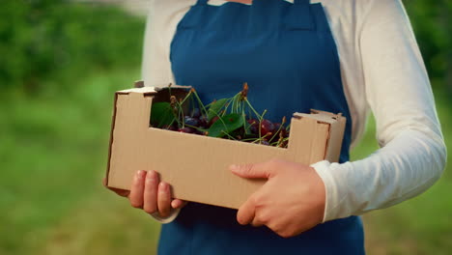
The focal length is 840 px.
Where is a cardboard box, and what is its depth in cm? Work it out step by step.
Pixel: (206, 152)
Edge pixels: (109, 148), (339, 154)
Apparent size = √((339 - 109)² + (154 - 148)²) = 230 px
True size ≈ 34.0 cm
Distance from the camera = focal length × true size / apparent size = 840 × 34.0 / 230 = 124.2 cm
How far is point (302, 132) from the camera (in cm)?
119.6
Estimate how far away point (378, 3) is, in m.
1.32
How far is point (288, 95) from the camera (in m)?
1.36
